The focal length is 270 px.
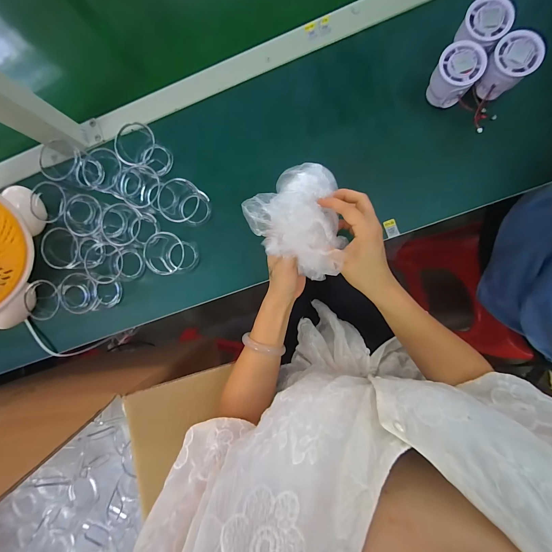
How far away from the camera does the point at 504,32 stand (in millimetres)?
326

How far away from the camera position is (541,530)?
0.501ft

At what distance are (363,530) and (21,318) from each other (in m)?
0.56

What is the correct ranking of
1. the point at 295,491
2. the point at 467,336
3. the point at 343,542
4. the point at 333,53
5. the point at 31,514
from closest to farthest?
the point at 343,542 → the point at 295,491 → the point at 333,53 → the point at 31,514 → the point at 467,336

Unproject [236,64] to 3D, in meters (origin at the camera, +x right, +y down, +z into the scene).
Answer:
(-0.059, -0.313, 0.407)

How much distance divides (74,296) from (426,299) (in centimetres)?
105.8

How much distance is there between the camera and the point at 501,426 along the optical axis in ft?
0.70

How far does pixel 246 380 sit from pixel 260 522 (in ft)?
0.62

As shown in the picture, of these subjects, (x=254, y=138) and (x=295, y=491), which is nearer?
(x=295, y=491)

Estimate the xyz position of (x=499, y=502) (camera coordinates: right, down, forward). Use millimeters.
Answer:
(138, 140, 167)

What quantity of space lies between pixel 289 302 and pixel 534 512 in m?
0.27

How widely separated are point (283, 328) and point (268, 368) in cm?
5.9

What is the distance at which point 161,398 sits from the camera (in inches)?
14.74

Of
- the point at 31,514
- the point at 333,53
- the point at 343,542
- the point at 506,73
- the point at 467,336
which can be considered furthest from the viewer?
the point at 467,336

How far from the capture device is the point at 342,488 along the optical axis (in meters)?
0.18

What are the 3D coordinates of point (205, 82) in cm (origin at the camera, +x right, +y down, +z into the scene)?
(-10.7, -29.2, 41.3)

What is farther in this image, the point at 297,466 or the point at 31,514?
the point at 31,514

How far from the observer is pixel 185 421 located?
1.256ft

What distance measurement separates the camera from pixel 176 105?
42.3 centimetres

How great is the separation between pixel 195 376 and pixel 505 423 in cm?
35.4

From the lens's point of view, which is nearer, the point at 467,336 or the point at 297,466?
the point at 297,466

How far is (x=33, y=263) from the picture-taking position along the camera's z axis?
439 millimetres

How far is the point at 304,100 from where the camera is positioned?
0.40m
